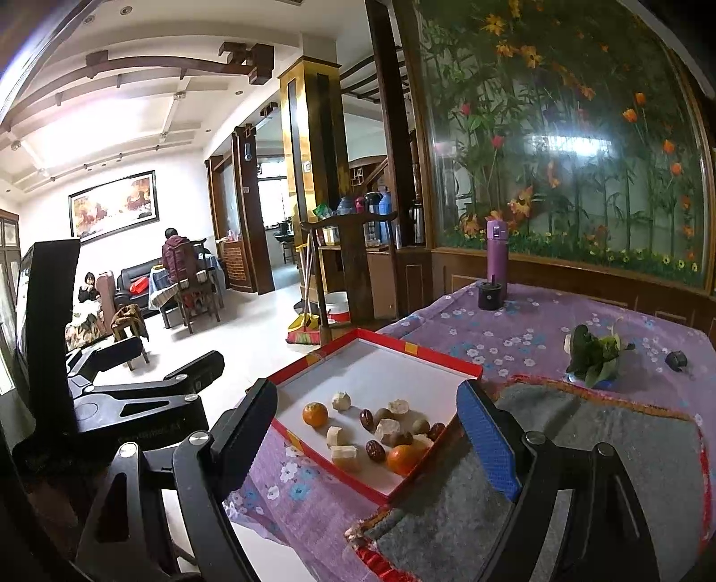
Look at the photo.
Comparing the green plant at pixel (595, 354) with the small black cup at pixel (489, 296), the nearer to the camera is the green plant.
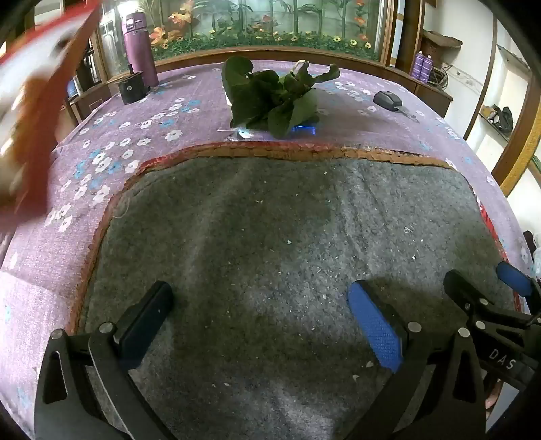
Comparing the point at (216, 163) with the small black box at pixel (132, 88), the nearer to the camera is the point at (216, 163).
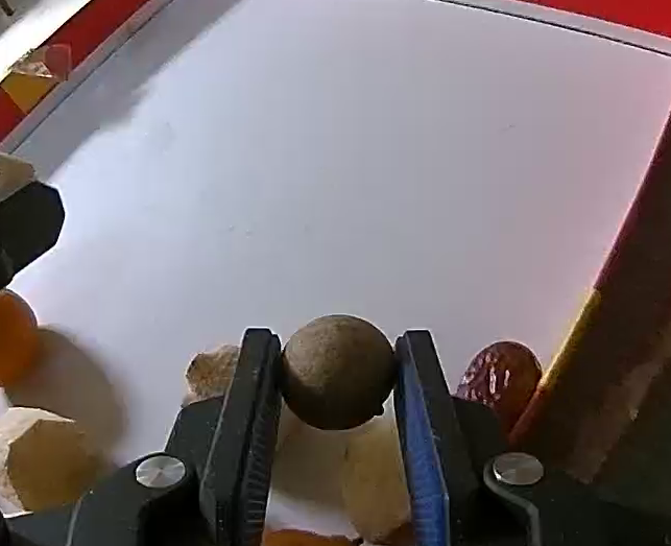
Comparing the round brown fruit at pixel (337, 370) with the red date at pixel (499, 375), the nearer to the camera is the round brown fruit.
